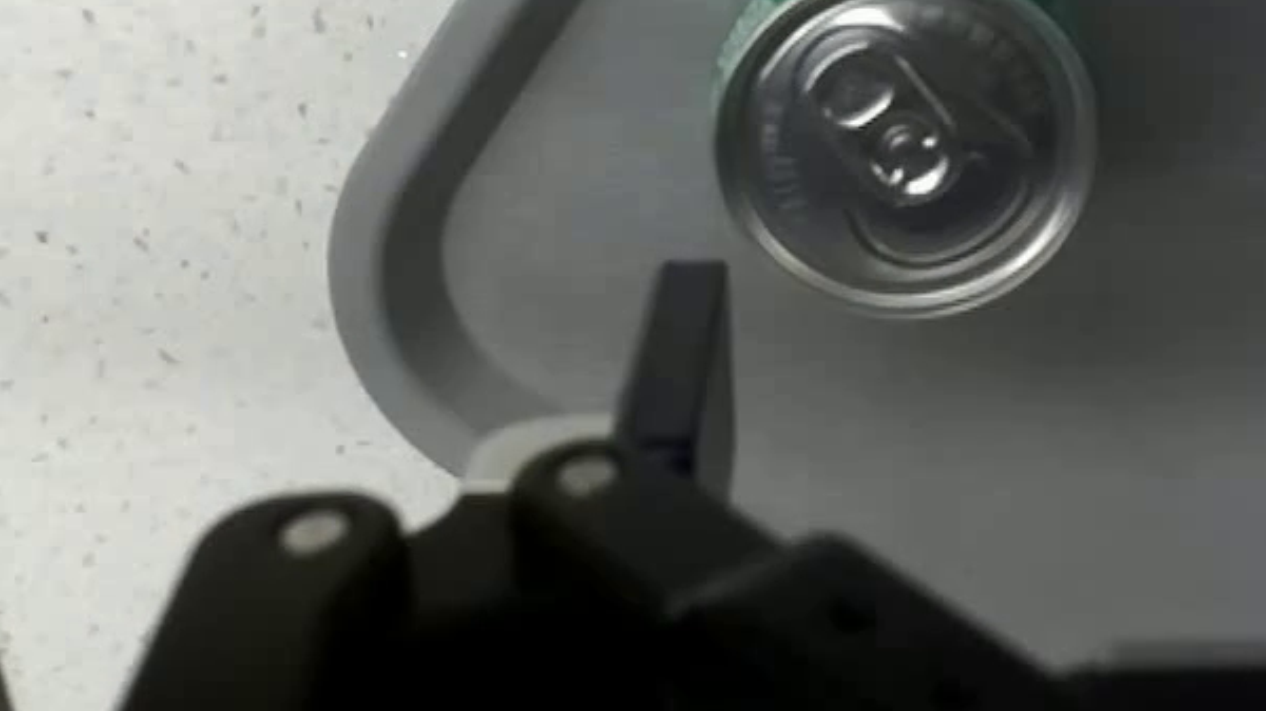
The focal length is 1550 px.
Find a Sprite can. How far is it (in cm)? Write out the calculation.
Location: (902, 91)
Edges: (718, 67), (1085, 67)
Span in pixels = 1085 − 718 = 367 px
Real span ≈ 4.8 cm
Depth = focal length × real span ÷ span in pixels = 1550 × 4.8 ÷ 367 = 20.3 cm
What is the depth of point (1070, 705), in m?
0.086
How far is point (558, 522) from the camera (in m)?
0.111
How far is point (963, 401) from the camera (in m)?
0.340
